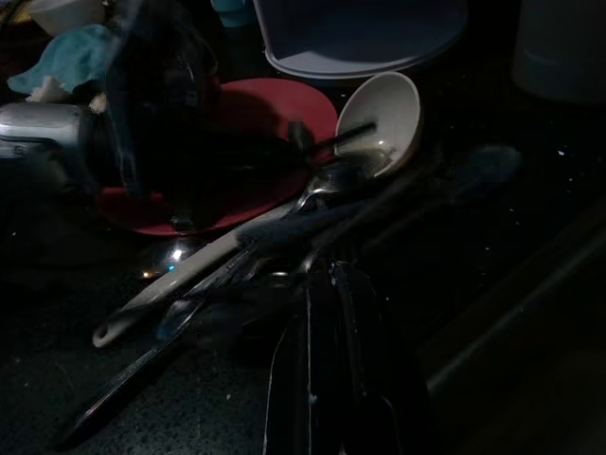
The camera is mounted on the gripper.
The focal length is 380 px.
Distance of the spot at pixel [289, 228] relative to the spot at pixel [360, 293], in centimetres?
14.0 cm
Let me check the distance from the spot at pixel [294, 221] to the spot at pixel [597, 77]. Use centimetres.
23.0 cm
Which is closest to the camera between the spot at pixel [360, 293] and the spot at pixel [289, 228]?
the spot at pixel [360, 293]
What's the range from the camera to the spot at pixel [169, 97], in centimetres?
26.1 cm
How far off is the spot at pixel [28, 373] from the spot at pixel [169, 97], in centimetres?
19.3 cm
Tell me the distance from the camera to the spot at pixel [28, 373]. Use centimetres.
22.3 cm
